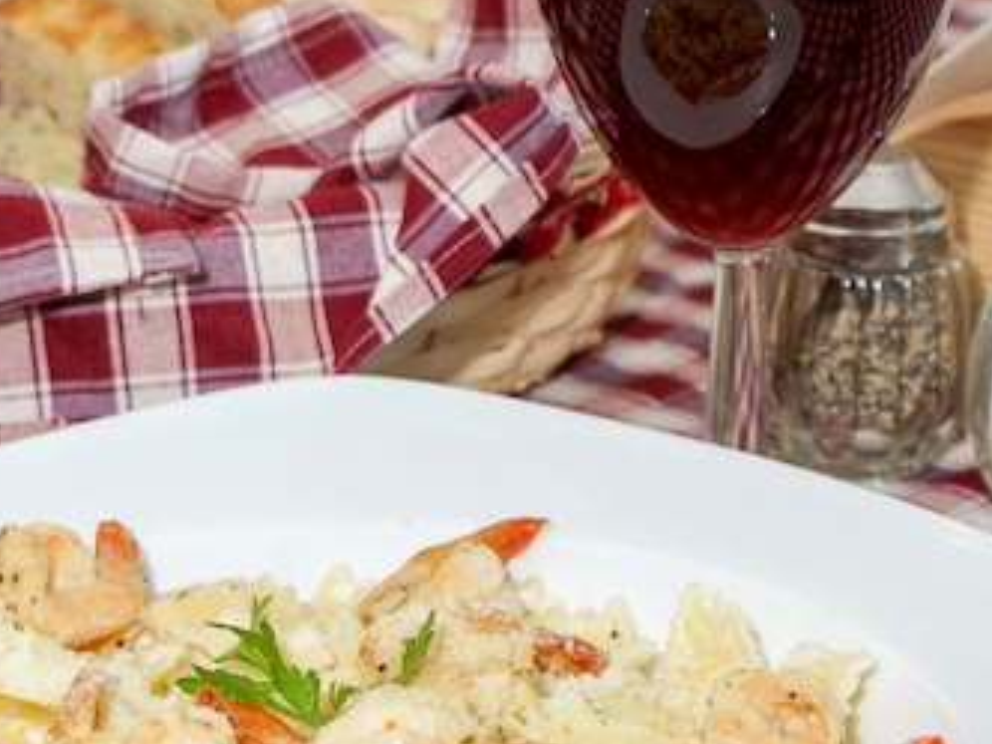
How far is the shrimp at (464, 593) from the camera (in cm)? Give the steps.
Opposite edges: (364, 641), (601, 661)
Real size ≈ 4.5 cm
Size in pixels = √((601 - 364)² + (661 - 641)²) = 238 px
Focal length ≈ 5230 px
Depth = focal length × real size / size in pixels = 5230 × 4.5 / 238 = 98.9 cm
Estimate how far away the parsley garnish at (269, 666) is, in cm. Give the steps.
Opposite edges: (215, 623), (313, 730)
Real size ≈ 2.6 cm
Size in pixels = √((313 - 215)² + (730 - 623)²) = 145 px
Depth = focal length × real size / size in pixels = 5230 × 2.6 / 145 = 93.8 cm
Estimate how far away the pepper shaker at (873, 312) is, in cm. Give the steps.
Opposite edges: (891, 146), (856, 479)
Real size ≈ 7.2 cm
Size in pixels = √((891 - 856)² + (479 - 146)²) = 335 px
Depth = focal length × real size / size in pixels = 5230 × 7.2 / 335 = 112.4 cm
